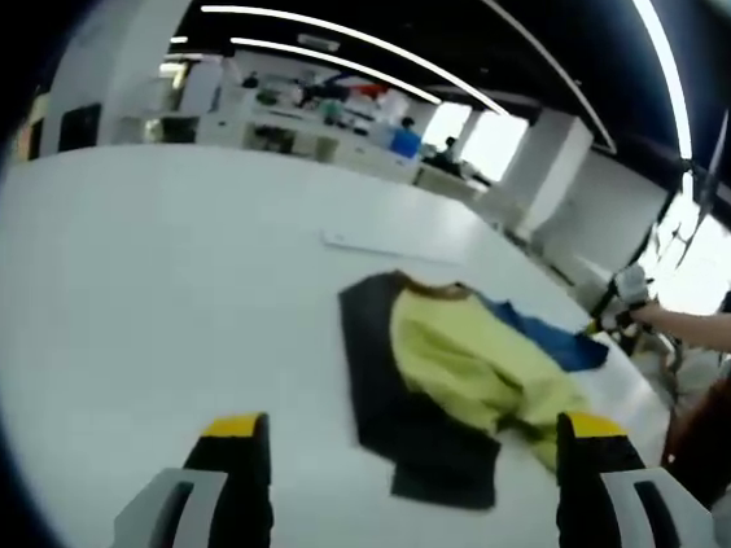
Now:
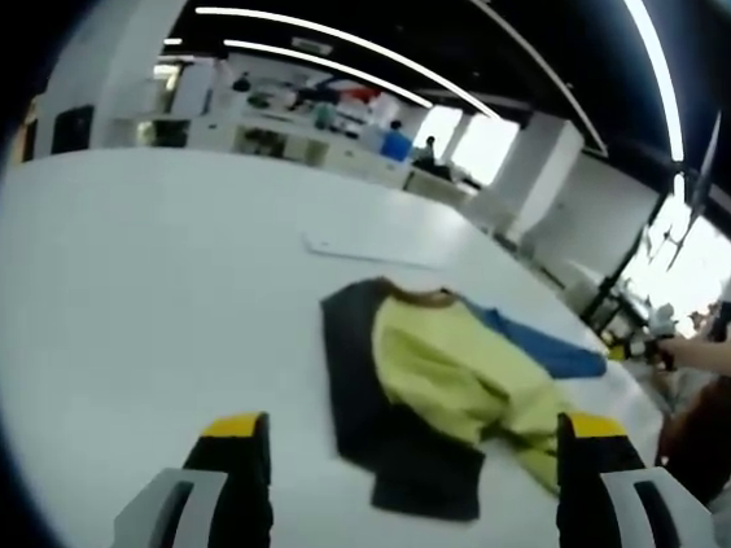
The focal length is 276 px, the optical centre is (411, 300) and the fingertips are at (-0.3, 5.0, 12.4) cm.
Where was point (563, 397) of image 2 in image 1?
[575, 390]
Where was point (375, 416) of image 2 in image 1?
[394, 405]
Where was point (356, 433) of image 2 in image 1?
[375, 422]
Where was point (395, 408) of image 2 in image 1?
[415, 397]
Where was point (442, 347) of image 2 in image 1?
[458, 339]
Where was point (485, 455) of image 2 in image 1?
[501, 444]
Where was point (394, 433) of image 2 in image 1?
[414, 421]
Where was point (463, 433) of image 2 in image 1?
[480, 422]
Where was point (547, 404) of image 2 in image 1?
[560, 397]
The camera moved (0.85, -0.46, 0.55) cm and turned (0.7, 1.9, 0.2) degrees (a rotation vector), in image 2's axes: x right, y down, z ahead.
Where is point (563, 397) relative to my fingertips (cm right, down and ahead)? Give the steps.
Same point in image 1: (575, 390)
Lens distortion: too large to triangulate
Depth ≈ 27.5 cm
Right of the camera ≈ 17.9 cm
Down from the camera ≈ 11.4 cm
From the fingertips = (right, down, depth) - fingertips = (17.9, 11.4, 27.5) - (-0.3, 5.0, 12.4) = (18.2, 6.4, 15.1) cm
Between the fingers? no
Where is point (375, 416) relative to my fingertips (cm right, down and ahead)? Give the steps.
Same point in image 1: (394, 405)
Lens distortion: too large to triangulate
Depth ≈ 19.7 cm
Right of the camera ≈ -2.8 cm
Down from the camera ≈ 8.9 cm
From the fingertips = (right, down, depth) - fingertips = (-2.8, 8.9, 19.7) - (-0.3, 5.0, 12.4) = (-2.5, 3.9, 7.3) cm
Between the fingers? no
